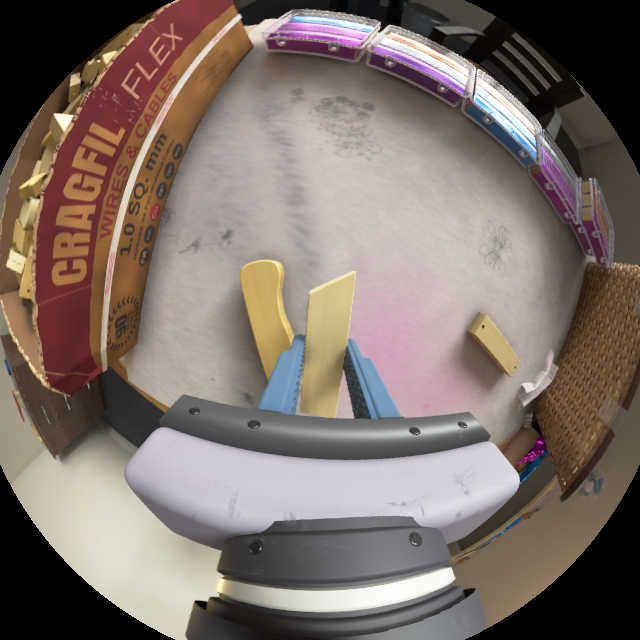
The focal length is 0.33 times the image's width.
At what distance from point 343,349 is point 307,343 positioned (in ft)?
0.11

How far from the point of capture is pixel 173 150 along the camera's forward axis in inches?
6.62

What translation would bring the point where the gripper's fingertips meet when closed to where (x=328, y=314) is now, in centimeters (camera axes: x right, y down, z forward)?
(0.3, -3.2, -2.9)

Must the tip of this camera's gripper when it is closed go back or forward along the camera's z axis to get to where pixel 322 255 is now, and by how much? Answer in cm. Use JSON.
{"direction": "forward", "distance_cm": 3.3}

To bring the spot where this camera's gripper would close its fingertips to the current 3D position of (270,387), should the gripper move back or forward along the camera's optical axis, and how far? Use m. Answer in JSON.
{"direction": "back", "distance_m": 0.099}

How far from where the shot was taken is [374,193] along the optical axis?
0.724 feet

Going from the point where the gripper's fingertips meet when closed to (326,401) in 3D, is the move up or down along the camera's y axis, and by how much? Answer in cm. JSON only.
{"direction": "down", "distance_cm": 5.3}

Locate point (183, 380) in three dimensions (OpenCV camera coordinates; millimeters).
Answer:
(-219, 97, 281)

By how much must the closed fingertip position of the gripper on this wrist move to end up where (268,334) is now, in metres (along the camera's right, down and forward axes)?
(-0.063, -0.011, 0.029)

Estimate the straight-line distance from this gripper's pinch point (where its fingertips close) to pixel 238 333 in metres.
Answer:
0.12

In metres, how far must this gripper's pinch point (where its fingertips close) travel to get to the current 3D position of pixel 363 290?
0.09

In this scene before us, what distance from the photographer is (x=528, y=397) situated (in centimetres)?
28.7

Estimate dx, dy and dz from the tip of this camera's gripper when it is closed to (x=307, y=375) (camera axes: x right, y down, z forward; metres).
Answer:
(-0.016, 0.024, -0.015)

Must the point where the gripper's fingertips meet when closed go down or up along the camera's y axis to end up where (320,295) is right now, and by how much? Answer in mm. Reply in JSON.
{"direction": "up", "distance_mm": 48}

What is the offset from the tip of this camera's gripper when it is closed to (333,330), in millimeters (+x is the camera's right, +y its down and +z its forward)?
(7, -19, -26)

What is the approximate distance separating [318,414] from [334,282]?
5.20 inches

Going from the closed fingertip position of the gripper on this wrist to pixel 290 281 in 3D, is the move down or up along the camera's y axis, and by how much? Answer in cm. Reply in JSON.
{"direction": "up", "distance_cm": 7.3}

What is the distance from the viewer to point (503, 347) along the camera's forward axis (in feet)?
0.81

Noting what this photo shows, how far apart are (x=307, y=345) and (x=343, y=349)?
0.105 ft

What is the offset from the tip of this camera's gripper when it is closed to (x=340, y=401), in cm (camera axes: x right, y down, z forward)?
(2.5, 8.9, 8.0)
